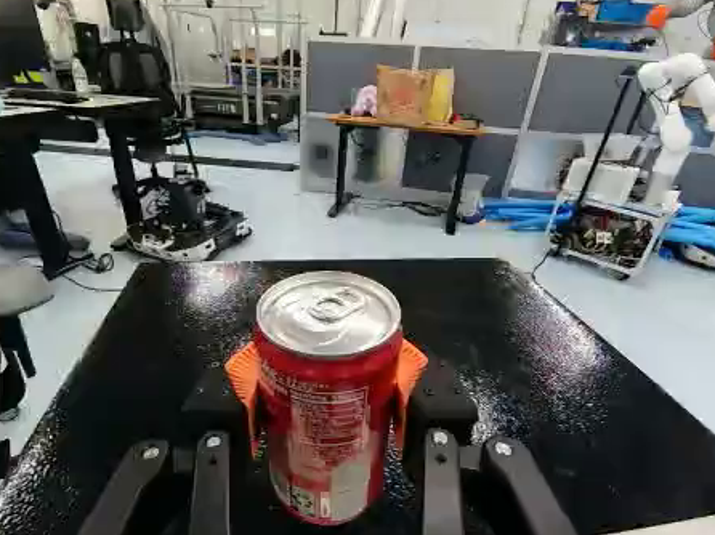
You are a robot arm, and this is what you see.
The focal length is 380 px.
Report the depth value at the red drink can at (323, 420).
A: 0.14 m
B: 0.24 m
Answer: A
So how far is pixel (714, 231) from the red drink can at (323, 420)?
A: 1.86 m
B: 0.96 m
C: 3.57 m
D: 6.87 m
Answer: C
please estimate depth for pixel (391, 358)
A: 0.07 m
B: 0.15 m
Answer: B
what depth is the small wooden table at (417, 127) at
A: 3.90 m
B: 2.37 m
C: 0.88 m
D: 1.44 m
Answer: B
Check if pixel (669, 71) is closer to camera than pixel (601, 103).
A: No
B: Yes
Answer: B
